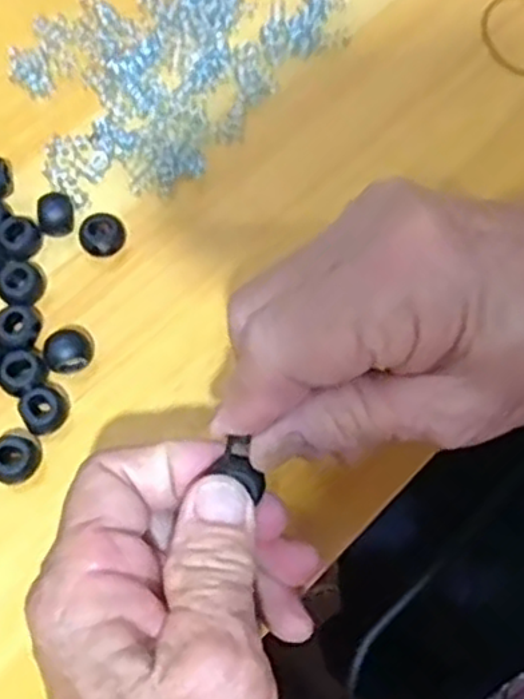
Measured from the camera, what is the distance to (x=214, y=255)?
346mm

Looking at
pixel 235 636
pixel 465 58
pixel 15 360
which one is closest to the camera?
pixel 235 636

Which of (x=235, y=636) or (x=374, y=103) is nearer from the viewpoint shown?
(x=235, y=636)

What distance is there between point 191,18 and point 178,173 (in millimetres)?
83

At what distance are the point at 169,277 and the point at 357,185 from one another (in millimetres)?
91

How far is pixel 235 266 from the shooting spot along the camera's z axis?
34.4cm

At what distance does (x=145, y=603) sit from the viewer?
0.230 m

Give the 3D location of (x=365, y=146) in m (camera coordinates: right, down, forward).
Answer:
(0.045, -0.089, 0.368)

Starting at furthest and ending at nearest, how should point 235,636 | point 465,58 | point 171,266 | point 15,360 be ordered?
point 465,58
point 171,266
point 15,360
point 235,636

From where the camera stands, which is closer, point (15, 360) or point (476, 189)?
point (15, 360)

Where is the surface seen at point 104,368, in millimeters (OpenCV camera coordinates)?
(-61, 7, 327)

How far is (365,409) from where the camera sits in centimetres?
23.9

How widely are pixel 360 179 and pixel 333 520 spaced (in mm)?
148

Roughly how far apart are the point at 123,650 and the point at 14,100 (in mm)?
253

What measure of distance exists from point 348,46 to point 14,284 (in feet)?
0.616

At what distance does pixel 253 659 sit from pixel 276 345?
81 mm

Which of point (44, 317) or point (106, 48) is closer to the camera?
point (44, 317)

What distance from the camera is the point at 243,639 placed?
0.217 metres

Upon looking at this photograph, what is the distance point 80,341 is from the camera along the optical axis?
12.43 inches

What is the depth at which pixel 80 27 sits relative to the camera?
0.382m

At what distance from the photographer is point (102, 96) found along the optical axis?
0.368m

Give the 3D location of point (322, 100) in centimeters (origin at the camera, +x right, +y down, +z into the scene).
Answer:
(2.7, -11.0, 37.4)

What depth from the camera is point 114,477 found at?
0.827 feet
